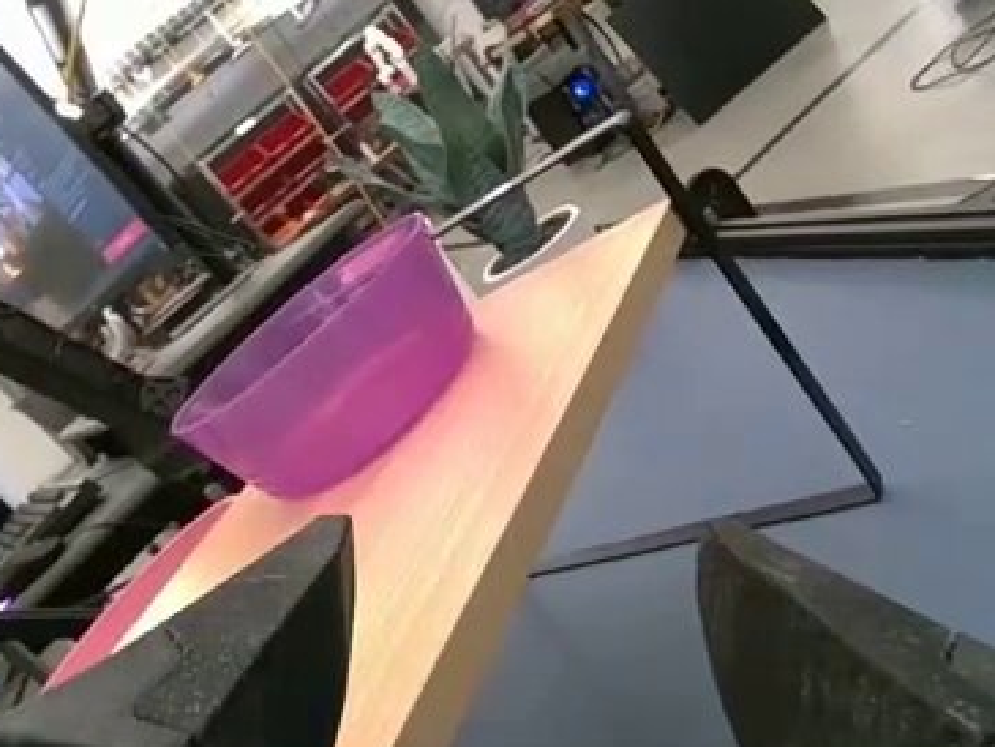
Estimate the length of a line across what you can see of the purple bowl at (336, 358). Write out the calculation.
Physical size ≈ 9.4 cm
Edge pixels: (232, 469), (453, 271)
Size in pixels = √((453 − 232)² + (469 − 271)²) = 297 px
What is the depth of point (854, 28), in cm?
371.9
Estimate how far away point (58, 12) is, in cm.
378.9
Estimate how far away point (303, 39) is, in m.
5.132
